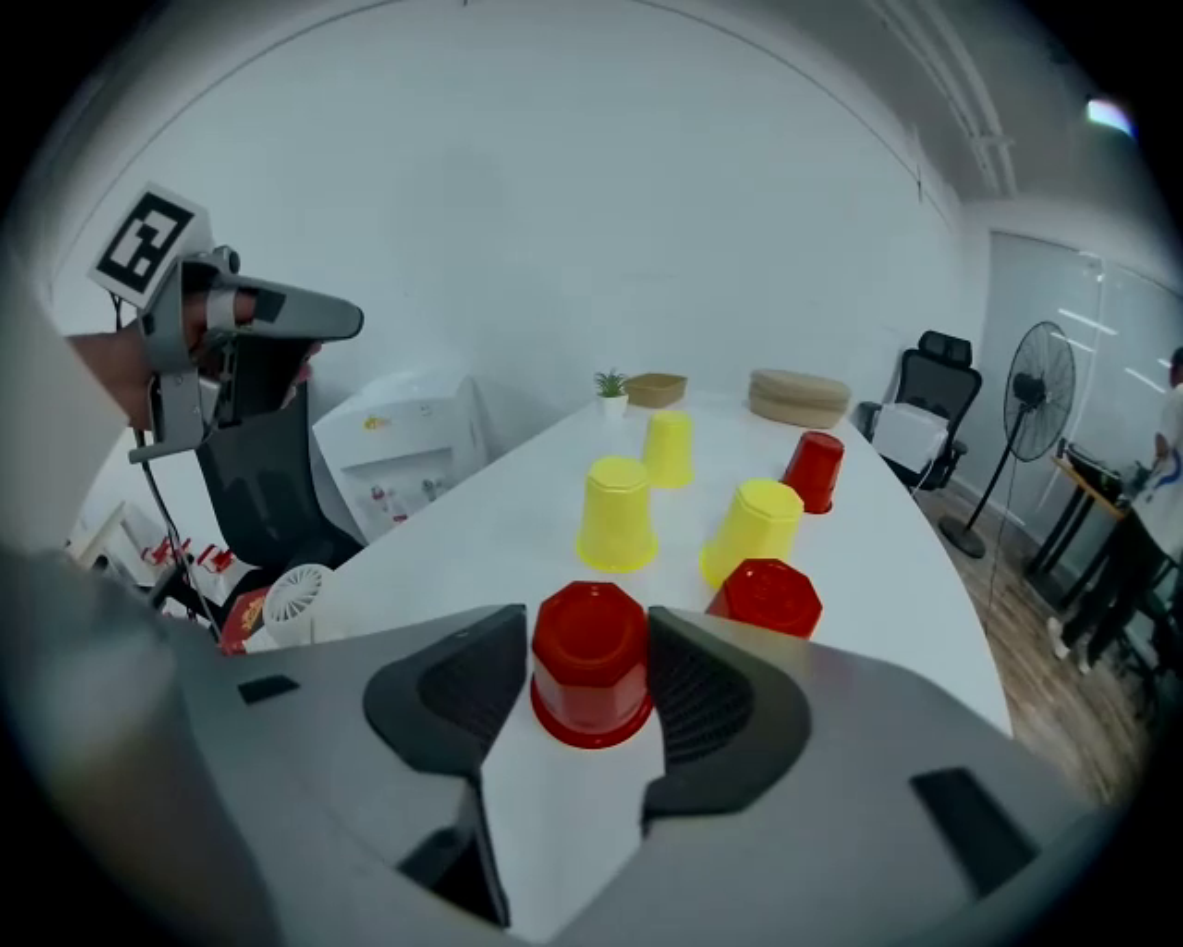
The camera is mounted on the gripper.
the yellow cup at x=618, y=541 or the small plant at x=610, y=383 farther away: The small plant
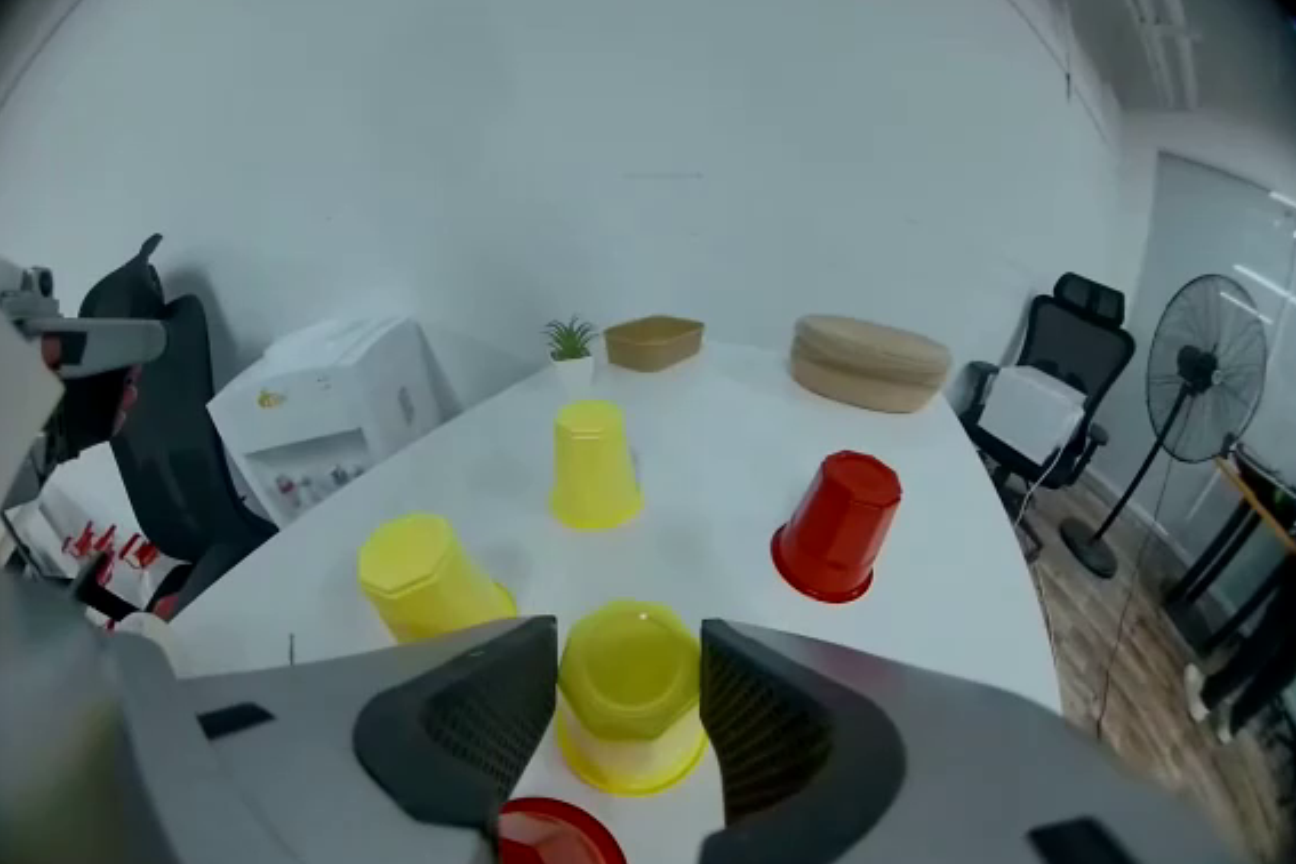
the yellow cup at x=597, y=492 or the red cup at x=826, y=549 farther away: The yellow cup
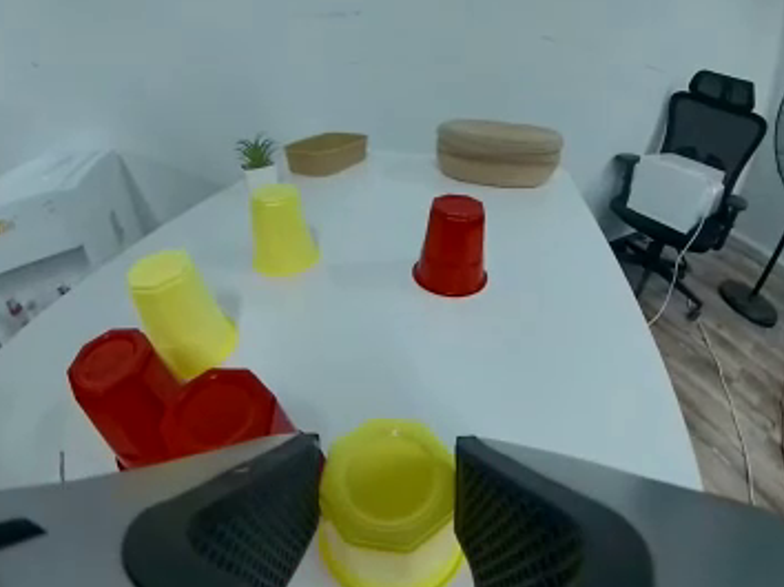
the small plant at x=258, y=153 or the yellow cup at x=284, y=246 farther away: The small plant
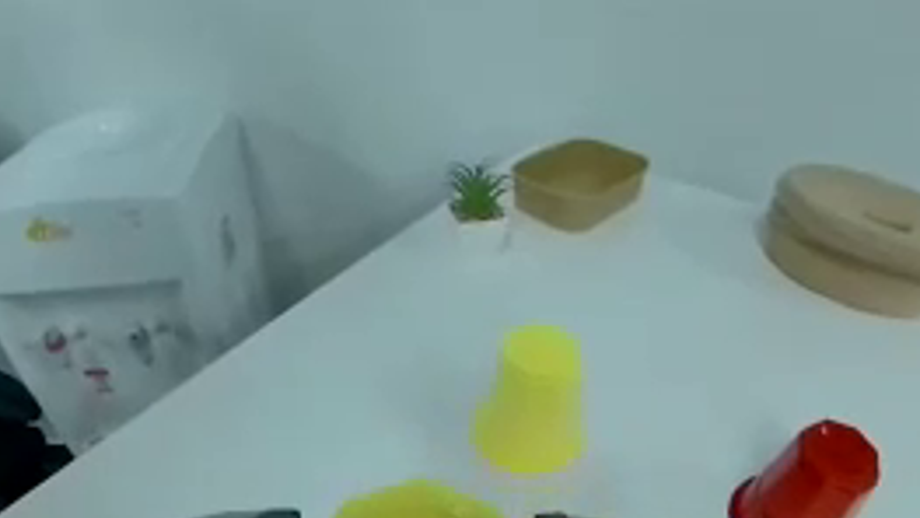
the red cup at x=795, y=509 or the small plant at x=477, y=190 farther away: The small plant
